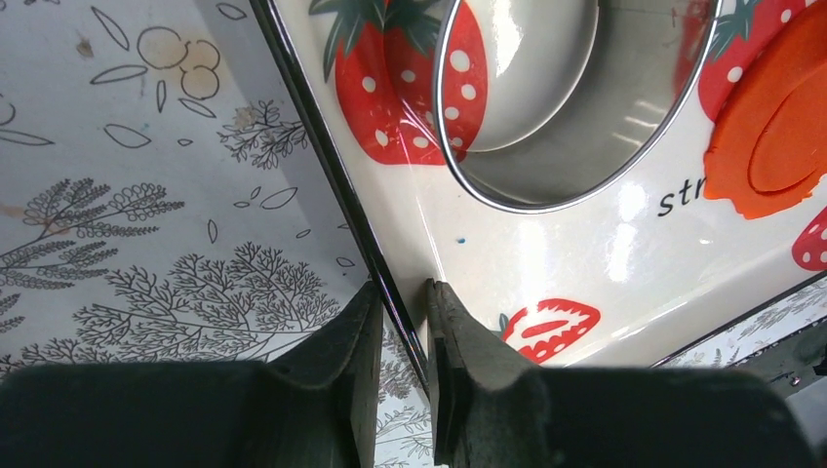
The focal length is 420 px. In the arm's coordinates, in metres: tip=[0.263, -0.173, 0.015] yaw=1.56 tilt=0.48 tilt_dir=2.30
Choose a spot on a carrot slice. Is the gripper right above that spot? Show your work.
Carrot slice: at (765, 158)
Where the gripper would land: (408, 289)
Gap right in the image ≈ 0.167 m
Gap up in the image ≈ 0.028 m
Image right, in the arm's axes = (cos(yaw), sin(yaw)) = (cos(1.56), sin(1.56)) = (0.011, 1.000)
Image up, in the arm's axes = (-sin(yaw), cos(yaw)) = (-1.000, 0.011)
Move = gap right · image right + gap up · image up = 0.167 · (0.011, 1.000) + 0.028 · (-1.000, 0.011) = (-0.026, 0.167) m
Goal = tip + move = (0.263, -0.173) + (-0.026, 0.167) = (0.237, -0.006) m
Length of the move = √((-0.026)² + 0.167²) = 0.169 m
Lined up (within 0.02 m)? 0.169 ≥ 0.02, so no
